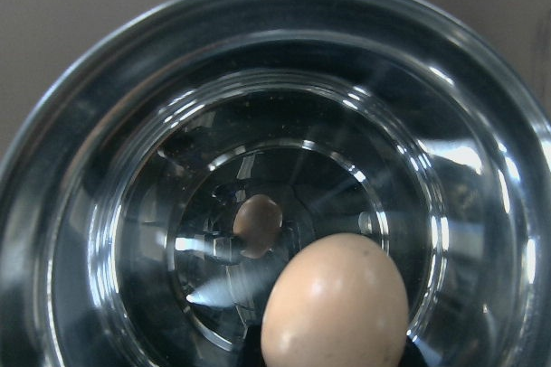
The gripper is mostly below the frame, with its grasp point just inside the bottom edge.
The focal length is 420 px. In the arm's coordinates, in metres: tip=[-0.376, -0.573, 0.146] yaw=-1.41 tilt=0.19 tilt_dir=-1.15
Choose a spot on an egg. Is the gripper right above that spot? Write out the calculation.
Egg: at (335, 326)
Where the gripper would land: (324, 349)
Offset right in the image ≈ -0.007 m (measured in the arm's xy plane; from this camera angle, the point appears right of the landing spot)
Offset up in the image ≈ 0.023 m
Image right, in the arm's axes = (cos(yaw), sin(yaw)) = (cos(-1.41), sin(-1.41)) = (0.160, -0.987)
Image up, in the arm's axes = (-sin(yaw), cos(yaw)) = (0.987, 0.160)
Move = offset right * image right + offset up * image up = -0.007 * (0.160, -0.987) + 0.023 * (0.987, 0.160) = (0.022, 0.011) m
Goal = tip + move = (-0.376, -0.573) + (0.022, 0.011) = (-0.354, -0.562) m
Distance to move = sqrt(0.022^2 + 0.011^2) = 0.025 m
Lined up (within 0.02 m)? 0.025 >= 0.02, so no
